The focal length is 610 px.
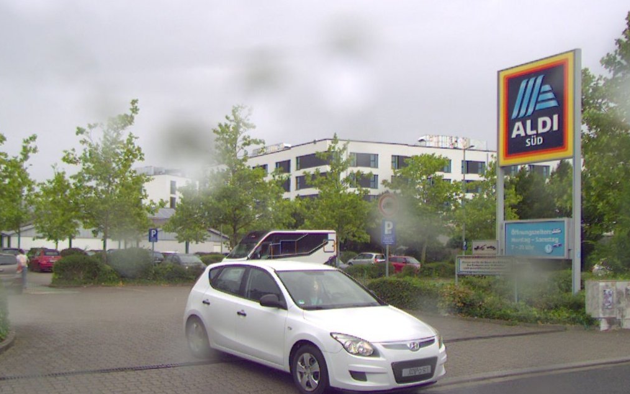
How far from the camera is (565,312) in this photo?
544 inches

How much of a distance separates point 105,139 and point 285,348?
22.9 metres

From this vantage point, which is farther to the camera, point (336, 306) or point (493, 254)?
point (493, 254)

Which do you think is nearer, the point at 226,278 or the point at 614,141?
the point at 226,278

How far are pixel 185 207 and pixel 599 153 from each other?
750 inches

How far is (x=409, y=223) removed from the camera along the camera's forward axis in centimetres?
4029

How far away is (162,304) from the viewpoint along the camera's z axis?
1478cm

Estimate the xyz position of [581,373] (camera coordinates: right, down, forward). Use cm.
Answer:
(351, 227, 842)

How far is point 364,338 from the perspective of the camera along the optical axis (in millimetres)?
6807

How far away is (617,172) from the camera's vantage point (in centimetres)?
2369

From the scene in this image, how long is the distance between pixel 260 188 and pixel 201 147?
3.99m

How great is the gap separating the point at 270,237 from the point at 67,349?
20.9m

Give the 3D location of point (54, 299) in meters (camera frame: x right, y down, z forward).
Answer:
(-7.31, 2.73, 16.29)

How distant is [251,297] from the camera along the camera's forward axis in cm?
795

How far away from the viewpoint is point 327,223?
3682cm

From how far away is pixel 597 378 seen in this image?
798cm

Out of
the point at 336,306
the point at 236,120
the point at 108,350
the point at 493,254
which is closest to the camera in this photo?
the point at 336,306

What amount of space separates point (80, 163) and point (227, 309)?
21029 mm

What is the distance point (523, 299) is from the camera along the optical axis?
14752mm

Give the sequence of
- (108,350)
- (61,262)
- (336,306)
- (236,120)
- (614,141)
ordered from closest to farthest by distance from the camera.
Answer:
(336,306) → (108,350) → (614,141) → (61,262) → (236,120)

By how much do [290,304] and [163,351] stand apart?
269 cm

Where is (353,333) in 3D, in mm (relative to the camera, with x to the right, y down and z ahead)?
(412, 1450, 6728)

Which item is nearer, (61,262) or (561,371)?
(561,371)
